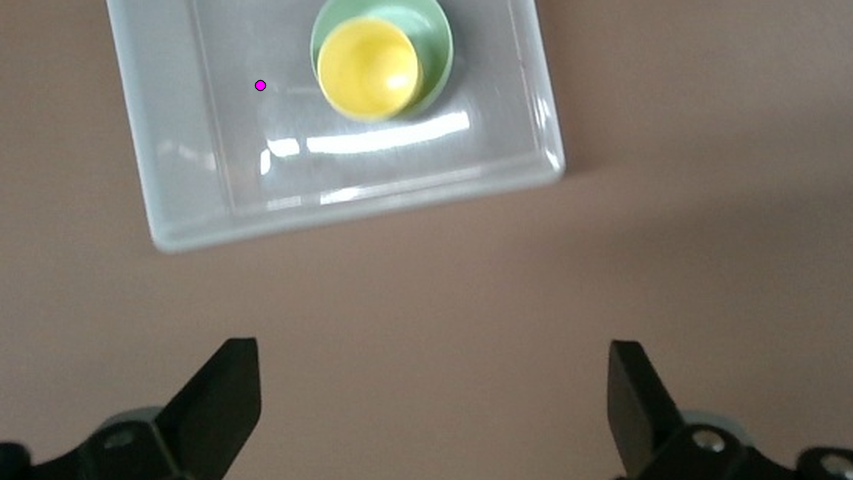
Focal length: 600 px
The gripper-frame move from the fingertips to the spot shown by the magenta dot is 18.4 cm left, 9.0 cm up and 39.0 cm forward.
